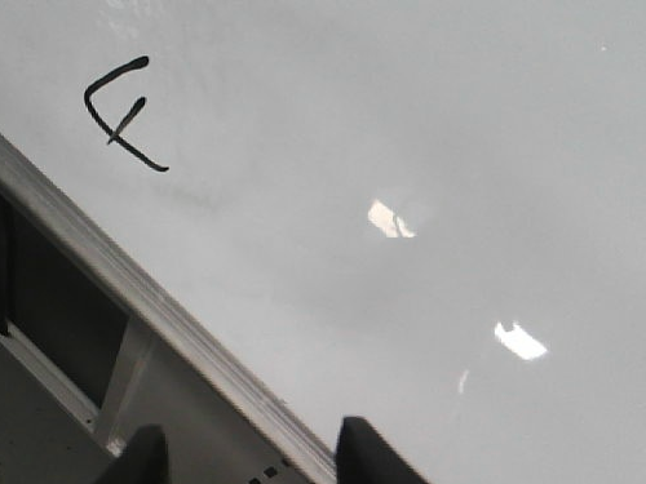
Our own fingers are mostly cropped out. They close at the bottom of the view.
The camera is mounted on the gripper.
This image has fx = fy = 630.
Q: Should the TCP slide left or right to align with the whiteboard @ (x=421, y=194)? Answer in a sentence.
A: With the gripper as reference, the whiteboard @ (x=421, y=194) sits to the right.
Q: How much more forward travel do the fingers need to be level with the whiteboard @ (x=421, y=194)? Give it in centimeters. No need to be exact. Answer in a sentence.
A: The forward distance from the fingertips along the tool axis to the whiteboard @ (x=421, y=194) is 17 centimeters.
